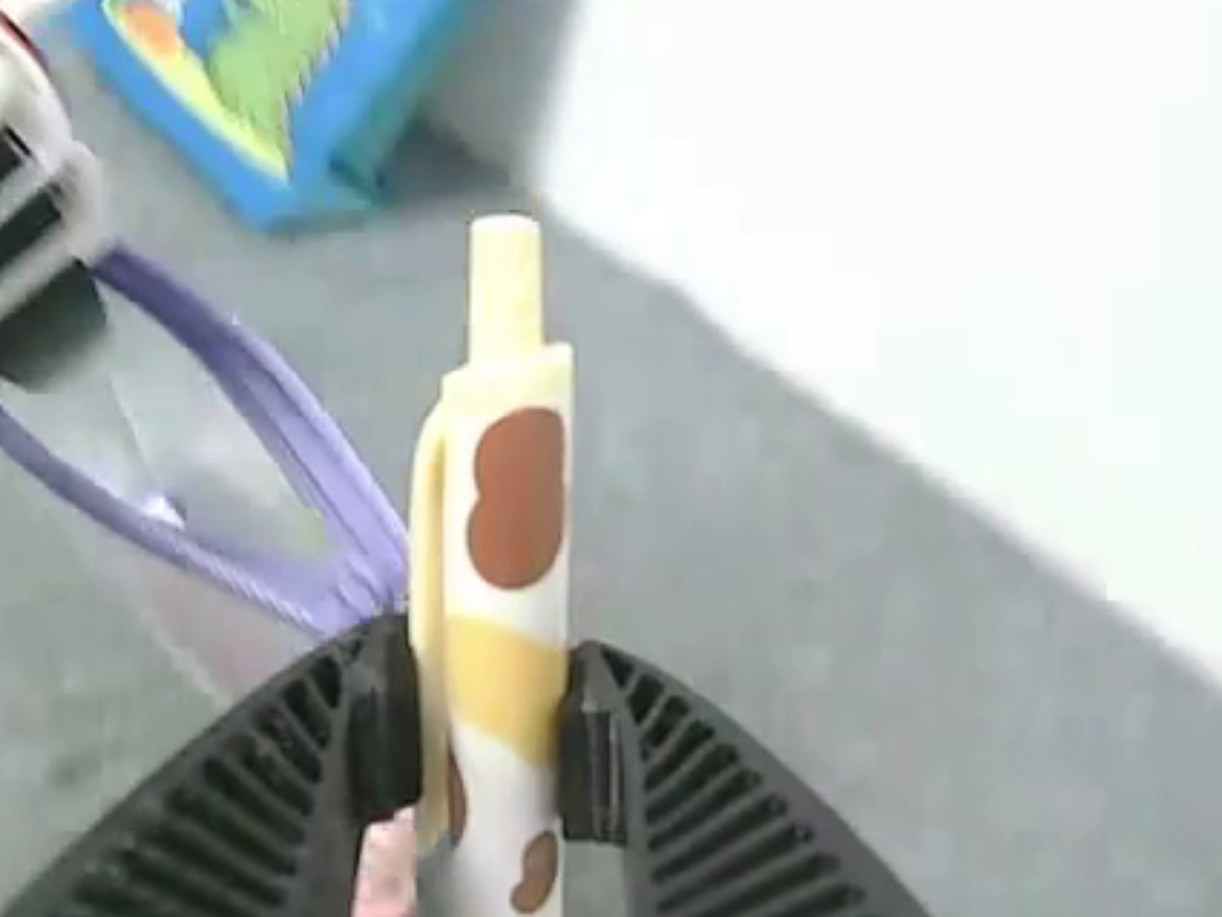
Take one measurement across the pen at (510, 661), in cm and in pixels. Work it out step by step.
Actual span ≈ 1.3 cm
Opposite edges: (421, 661), (564, 661)
Apparent span = 564 - 421 = 143 px
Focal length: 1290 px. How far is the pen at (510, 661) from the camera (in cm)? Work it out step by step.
Distance = focal length * actual span / apparent span = 1290 * 1.3 / 143 = 11.7 cm
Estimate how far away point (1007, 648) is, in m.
0.508
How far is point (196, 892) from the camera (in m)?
0.087
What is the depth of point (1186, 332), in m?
0.495
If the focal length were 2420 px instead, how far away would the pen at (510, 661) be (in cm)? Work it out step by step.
Distance = focal length * actual span / apparent span = 2420 * 1.3 / 143 = 22.0 cm
